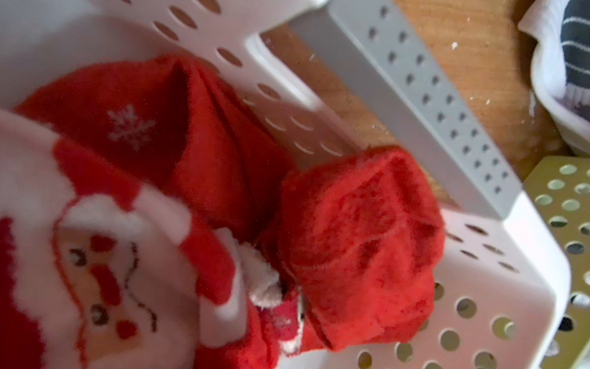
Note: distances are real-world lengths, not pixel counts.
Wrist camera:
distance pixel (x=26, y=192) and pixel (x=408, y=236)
9.8 centimetres
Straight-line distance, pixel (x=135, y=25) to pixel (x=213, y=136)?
3.8 centimetres
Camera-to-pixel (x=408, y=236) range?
11.0 centimetres
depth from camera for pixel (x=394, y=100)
7.8 centimetres
